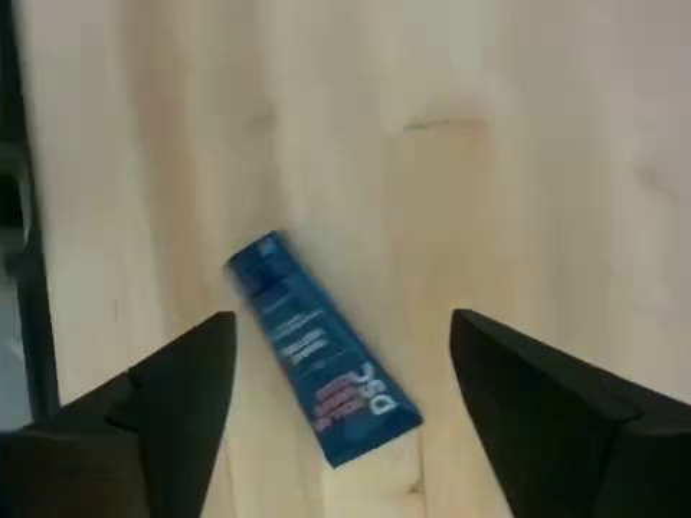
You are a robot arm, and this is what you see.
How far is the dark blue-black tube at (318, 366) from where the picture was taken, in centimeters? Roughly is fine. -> 19cm.
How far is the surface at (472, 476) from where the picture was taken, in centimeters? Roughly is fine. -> 20cm.
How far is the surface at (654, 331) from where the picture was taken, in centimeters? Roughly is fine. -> 19cm.
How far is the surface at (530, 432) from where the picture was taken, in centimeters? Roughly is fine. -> 8cm.
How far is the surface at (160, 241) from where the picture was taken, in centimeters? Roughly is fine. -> 23cm.
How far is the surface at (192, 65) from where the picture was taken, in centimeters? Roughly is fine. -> 22cm.
